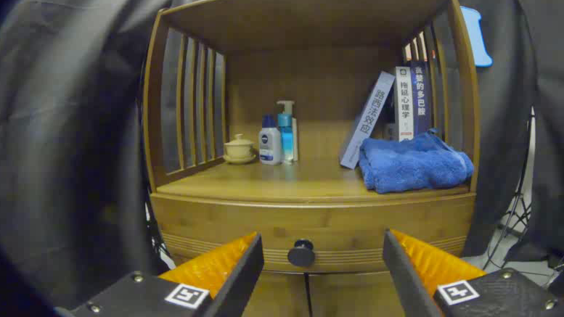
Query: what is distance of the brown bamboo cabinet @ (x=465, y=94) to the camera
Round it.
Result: 11 inches
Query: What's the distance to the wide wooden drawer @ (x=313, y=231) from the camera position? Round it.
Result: 13 inches
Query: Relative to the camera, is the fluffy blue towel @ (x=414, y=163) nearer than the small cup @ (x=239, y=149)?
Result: yes
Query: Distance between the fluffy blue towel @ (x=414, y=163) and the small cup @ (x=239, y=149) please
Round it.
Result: 17 inches
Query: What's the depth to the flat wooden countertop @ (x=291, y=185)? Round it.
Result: 16 inches
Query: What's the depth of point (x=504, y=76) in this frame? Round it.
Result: 22 inches
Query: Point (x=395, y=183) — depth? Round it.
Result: 12 inches
